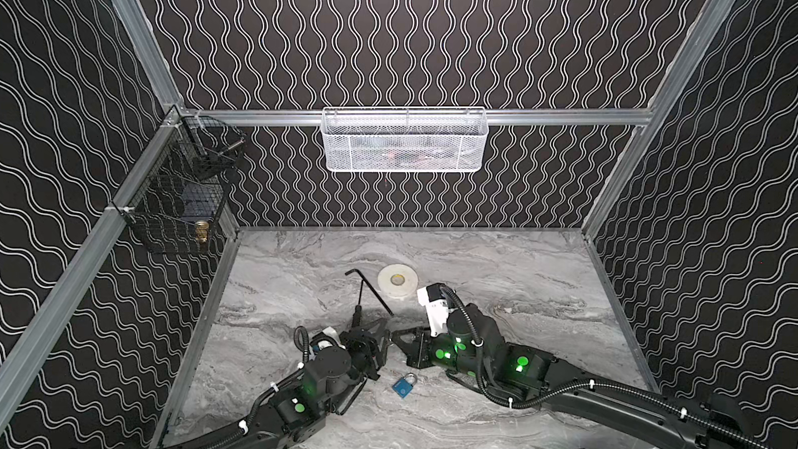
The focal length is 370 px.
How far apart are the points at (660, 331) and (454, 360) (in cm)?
64.9
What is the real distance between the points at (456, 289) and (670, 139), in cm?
63.6
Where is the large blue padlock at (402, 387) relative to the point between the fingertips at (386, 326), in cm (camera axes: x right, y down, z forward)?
3.6, 16.4, 12.0
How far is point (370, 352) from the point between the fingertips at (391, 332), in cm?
6.4
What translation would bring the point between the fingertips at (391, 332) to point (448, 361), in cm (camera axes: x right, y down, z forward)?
9.2, 2.8, -10.8
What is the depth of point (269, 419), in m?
0.571
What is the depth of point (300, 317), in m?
1.021
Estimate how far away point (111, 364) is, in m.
0.728
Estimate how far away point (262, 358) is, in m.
0.939
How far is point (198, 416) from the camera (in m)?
0.855
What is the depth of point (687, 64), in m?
0.832
